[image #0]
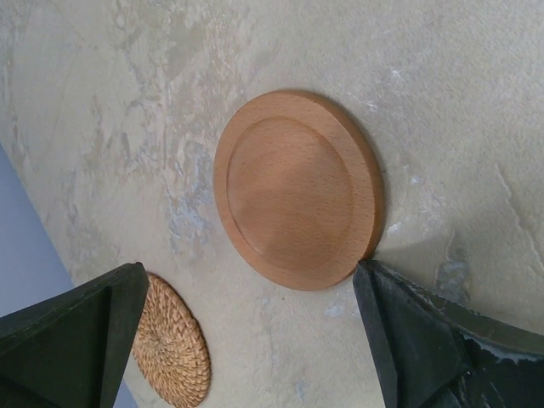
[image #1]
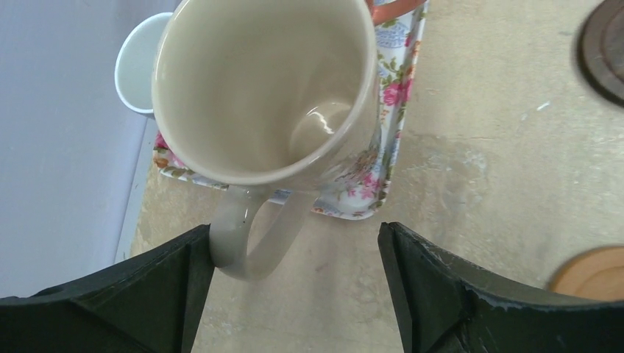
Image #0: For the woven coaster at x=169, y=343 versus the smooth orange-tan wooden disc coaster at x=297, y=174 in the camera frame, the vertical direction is down.
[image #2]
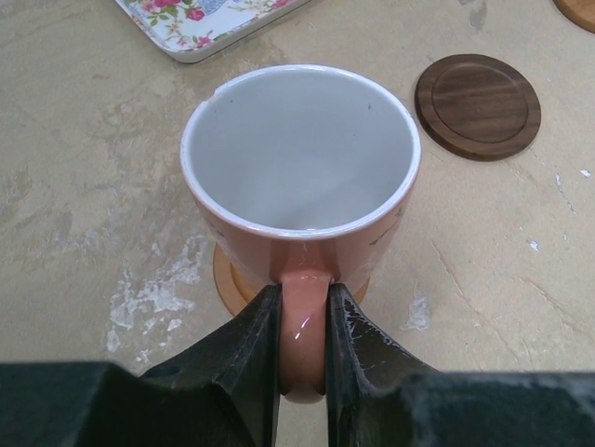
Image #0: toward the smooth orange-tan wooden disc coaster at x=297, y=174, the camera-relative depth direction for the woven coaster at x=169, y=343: closer
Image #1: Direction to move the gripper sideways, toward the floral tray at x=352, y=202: right.
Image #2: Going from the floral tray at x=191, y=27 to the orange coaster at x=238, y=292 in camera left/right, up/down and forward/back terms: 5.2 centimeters to the right, 18.5 centimeters down and 7.5 centimeters back.
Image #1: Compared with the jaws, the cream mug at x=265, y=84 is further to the left in the image.
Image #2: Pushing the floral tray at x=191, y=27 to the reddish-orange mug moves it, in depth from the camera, closer
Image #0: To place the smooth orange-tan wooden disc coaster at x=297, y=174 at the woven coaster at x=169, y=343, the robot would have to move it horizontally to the left in the image.
